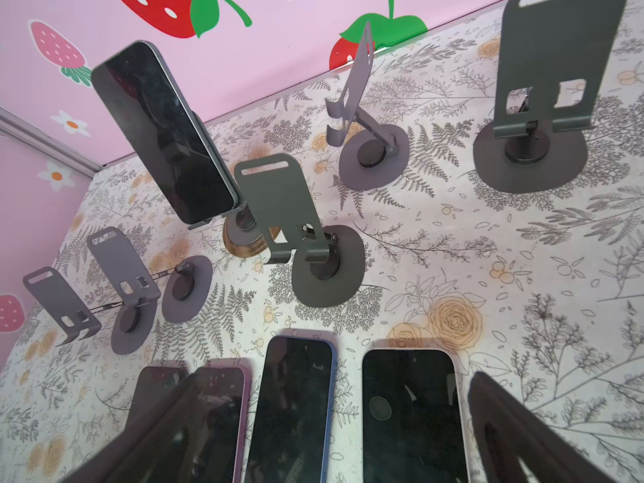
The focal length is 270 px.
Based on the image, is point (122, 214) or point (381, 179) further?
point (122, 214)

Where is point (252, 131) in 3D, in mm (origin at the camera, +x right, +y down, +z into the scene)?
(-110, -164, 435)

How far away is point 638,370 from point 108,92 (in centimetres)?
43.6

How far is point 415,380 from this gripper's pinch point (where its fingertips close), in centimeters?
13.2

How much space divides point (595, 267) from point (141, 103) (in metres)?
0.38

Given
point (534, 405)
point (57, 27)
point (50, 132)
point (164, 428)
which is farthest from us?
point (50, 132)

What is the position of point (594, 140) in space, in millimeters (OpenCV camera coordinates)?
(224, -78, 208)

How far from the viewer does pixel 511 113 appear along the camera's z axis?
0.617 feet

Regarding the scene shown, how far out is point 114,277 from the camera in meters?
0.31

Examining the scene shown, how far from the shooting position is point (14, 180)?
59.4 centimetres

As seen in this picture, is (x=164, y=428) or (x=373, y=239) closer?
(x=164, y=428)

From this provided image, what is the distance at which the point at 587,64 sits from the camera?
0.15 metres

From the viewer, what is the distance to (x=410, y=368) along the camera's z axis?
20.3cm

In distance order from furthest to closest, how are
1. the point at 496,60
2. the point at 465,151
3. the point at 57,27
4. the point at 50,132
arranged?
the point at 50,132 > the point at 57,27 > the point at 496,60 > the point at 465,151

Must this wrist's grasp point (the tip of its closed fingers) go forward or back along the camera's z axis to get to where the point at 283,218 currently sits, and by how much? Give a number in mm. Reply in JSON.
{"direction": "forward", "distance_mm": 122}

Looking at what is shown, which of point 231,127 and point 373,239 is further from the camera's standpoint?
point 231,127

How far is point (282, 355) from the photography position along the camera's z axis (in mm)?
257

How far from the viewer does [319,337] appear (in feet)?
0.84

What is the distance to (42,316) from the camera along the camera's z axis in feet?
1.67

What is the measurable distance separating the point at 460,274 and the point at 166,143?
0.939 ft

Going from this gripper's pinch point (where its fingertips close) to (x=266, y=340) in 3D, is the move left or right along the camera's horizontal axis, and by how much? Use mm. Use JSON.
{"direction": "left", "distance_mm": 60}

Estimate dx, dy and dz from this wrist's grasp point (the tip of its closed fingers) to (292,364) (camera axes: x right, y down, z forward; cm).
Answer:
(-3.0, 5.5, 15.3)

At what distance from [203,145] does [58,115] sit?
55.2 centimetres

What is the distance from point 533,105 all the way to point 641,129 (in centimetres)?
10.2

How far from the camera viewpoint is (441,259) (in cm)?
23.0

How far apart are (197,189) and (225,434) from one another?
0.708ft

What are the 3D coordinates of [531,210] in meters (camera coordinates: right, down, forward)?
(0.171, -0.024, 0.211)
